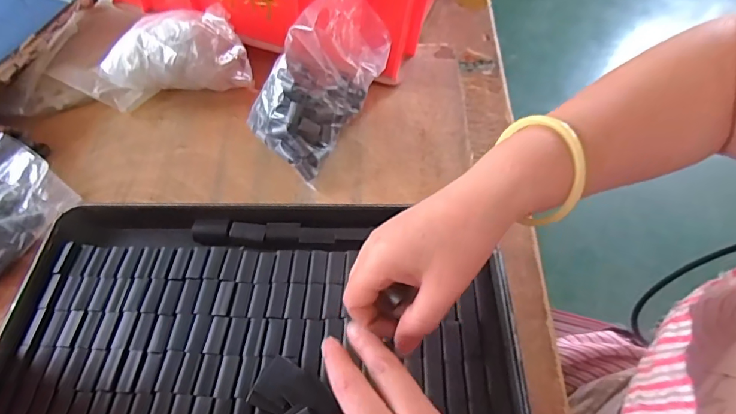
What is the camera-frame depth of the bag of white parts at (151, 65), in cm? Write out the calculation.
Edge pixels: (53, 78), (241, 41)
Actual size across the view ≈ 21.8 cm
Size in pixels = √((241 − 53)² + (78 − 41)²) = 192 px
Focal length ≈ 460 px
Distance from the camera = focal length × actual size ÷ size in pixels = 460 × 21.8 ÷ 192 = 52.2 cm
